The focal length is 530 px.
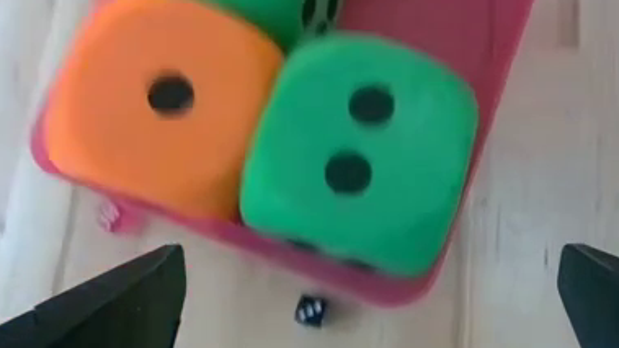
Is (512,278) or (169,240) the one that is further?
(169,240)

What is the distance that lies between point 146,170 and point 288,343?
0.117m

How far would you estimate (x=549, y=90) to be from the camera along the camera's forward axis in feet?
0.870

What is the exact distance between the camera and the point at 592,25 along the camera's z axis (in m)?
0.269

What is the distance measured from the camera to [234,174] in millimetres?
203

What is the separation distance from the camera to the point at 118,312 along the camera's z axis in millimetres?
80

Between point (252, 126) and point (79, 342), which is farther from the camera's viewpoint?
point (252, 126)

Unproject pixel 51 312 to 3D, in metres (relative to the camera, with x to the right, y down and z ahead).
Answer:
(-0.036, 0.019, 0.075)

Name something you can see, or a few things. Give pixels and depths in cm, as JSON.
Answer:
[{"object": "green die", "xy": [356, 152], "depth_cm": 19.0}, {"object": "orange die", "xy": [169, 102], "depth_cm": 20.4}]

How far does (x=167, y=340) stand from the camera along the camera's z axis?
3.89 inches

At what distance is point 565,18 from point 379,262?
17.9 cm

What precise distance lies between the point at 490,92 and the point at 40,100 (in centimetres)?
25.8

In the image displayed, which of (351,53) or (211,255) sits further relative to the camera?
(211,255)

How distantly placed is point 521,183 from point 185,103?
16.5 centimetres

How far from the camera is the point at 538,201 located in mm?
254

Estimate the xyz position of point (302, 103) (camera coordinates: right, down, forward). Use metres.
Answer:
(-0.002, -0.026, 0.195)

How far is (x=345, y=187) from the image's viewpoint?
18.7 cm

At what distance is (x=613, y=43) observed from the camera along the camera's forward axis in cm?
26.4
